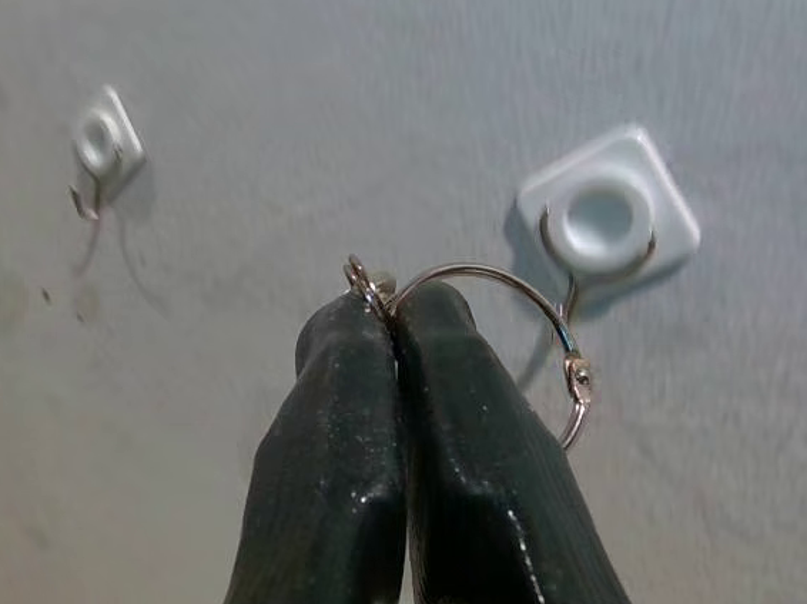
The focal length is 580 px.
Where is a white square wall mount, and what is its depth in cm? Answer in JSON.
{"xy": [612, 202], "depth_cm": 15.6}
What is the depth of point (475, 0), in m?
0.170
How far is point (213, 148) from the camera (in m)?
0.242
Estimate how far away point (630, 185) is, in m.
0.152
